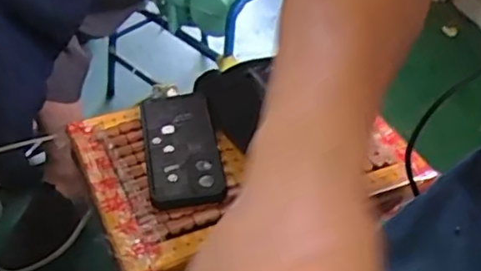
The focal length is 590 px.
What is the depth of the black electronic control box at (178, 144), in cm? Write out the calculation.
Opposite edges: (175, 95), (190, 207)
Physical size ≈ 12.5 cm
Size in pixels = sqrt((190 - 175)^2 + (207 - 95)^2) = 113 px
Depth = focal length * physical size / size in pixels = 590 * 12.5 / 113 = 65.3 cm
